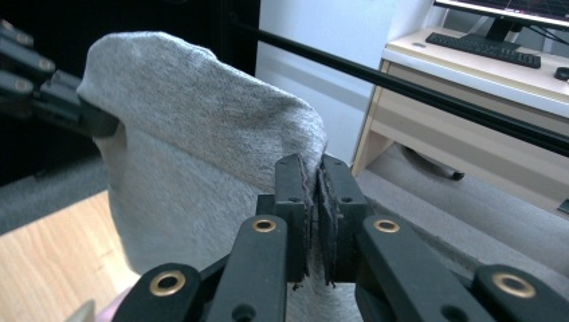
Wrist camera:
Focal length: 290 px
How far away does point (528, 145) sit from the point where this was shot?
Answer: 102.4 centimetres.
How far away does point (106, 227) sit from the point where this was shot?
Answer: 52.1 centimetres.
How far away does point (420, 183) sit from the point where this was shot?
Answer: 161.9 centimetres.
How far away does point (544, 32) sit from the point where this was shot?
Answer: 139.8 centimetres.
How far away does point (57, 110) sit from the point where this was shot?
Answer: 16.7 centimetres.
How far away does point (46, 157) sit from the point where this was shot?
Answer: 135.2 centimetres.
